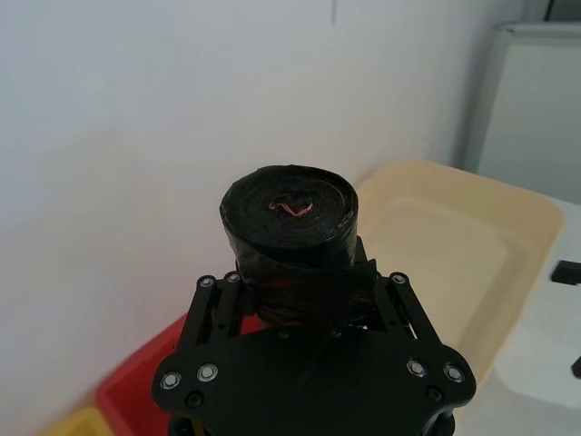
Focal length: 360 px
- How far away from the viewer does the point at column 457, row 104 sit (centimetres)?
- ~93.3 cm.
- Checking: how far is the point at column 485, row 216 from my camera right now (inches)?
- ~22.6 in.
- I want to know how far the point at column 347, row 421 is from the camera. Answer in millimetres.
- ~94 mm.
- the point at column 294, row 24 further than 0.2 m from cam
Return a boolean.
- True
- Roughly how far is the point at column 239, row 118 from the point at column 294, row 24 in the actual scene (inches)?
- ~4.7 in.
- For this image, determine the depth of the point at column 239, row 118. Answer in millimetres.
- ~368 mm.
